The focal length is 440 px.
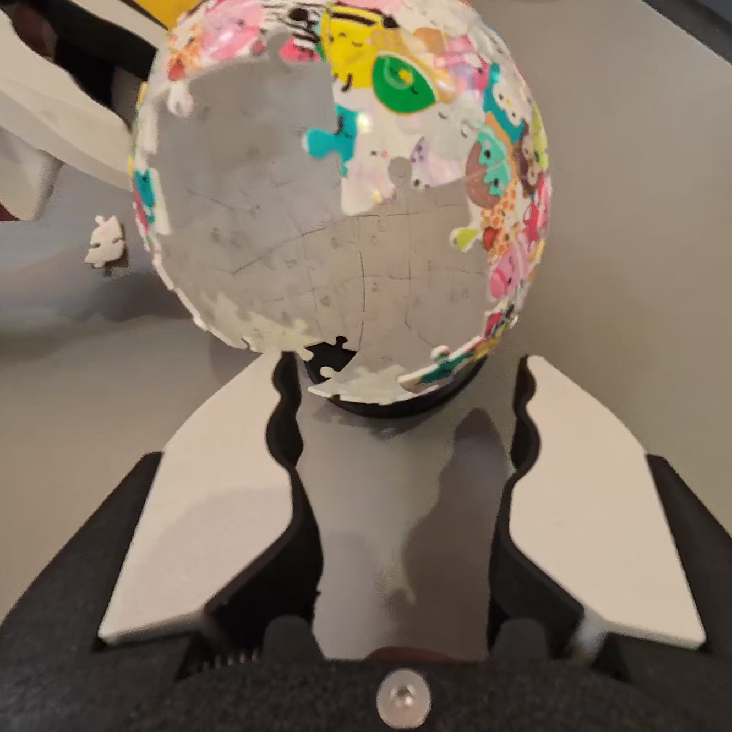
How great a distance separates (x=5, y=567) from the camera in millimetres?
203

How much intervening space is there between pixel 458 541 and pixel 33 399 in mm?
231

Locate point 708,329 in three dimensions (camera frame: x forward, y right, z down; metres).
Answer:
(0.173, 0.145, -0.015)

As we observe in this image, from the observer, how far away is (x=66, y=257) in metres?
0.308

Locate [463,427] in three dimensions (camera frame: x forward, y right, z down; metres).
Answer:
(0.180, 0.042, 0.026)

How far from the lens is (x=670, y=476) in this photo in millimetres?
77

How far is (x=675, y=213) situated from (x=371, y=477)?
19.3 cm

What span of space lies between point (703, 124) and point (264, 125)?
0.842ft

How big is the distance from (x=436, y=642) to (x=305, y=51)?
0.168 metres

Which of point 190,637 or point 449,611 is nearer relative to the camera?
point 190,637

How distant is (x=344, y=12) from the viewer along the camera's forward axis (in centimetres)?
9.4

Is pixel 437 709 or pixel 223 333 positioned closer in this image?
pixel 437 709

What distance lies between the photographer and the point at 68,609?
0.063m

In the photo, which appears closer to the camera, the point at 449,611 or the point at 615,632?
the point at 615,632

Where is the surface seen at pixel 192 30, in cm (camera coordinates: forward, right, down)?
(10.5, -3.6, -7.1)

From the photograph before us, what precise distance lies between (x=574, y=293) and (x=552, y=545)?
0.529ft

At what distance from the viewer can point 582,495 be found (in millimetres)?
75

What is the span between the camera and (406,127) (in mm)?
92

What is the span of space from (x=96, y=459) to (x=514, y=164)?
21.8 centimetres

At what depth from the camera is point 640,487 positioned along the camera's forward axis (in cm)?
7.5

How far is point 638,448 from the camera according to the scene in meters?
0.084
